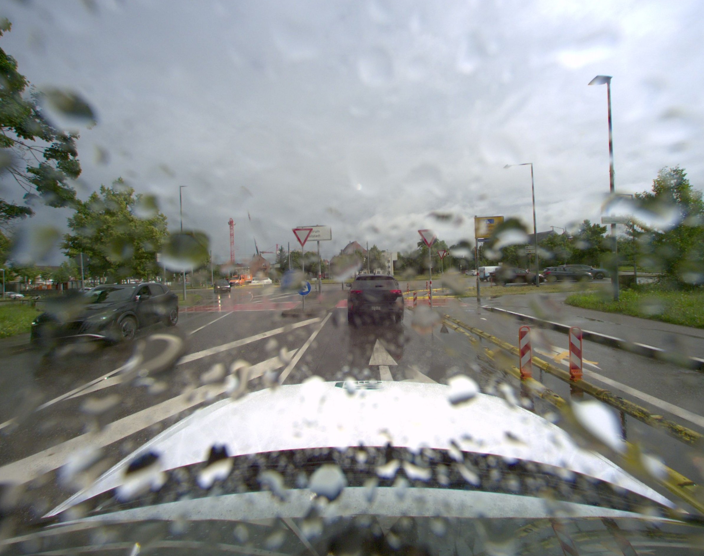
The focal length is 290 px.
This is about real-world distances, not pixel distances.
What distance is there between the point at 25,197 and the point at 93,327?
12.6m

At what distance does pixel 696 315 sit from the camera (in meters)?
6.57

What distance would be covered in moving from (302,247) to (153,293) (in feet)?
17.5

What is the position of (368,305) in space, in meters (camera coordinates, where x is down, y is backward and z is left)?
(0.81, -8.50, -0.49)

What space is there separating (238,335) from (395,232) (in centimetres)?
681

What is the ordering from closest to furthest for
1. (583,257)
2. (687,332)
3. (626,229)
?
(687,332) → (626,229) → (583,257)

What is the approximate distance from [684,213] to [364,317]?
1675cm

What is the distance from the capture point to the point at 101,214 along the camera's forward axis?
3218 cm

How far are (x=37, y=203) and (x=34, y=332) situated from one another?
865cm

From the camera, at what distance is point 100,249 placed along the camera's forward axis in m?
25.2

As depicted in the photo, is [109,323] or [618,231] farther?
[618,231]

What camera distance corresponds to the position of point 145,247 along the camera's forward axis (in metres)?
26.3

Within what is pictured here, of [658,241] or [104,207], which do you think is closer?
[658,241]

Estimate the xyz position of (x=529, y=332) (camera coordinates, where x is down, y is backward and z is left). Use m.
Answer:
(0.75, -3.95, -2.46)

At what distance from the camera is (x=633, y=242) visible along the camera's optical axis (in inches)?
550

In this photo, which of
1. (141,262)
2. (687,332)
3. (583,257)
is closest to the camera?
(687,332)

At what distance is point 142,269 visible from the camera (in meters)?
26.4

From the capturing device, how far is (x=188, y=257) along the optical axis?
3142 inches

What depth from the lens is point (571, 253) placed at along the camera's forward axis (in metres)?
60.6

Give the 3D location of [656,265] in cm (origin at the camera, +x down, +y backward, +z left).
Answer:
(-60, -1339, -1437)

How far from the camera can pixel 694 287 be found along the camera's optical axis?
39.5ft

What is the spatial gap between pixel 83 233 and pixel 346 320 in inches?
1321

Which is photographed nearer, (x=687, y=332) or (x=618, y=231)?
(x=687, y=332)
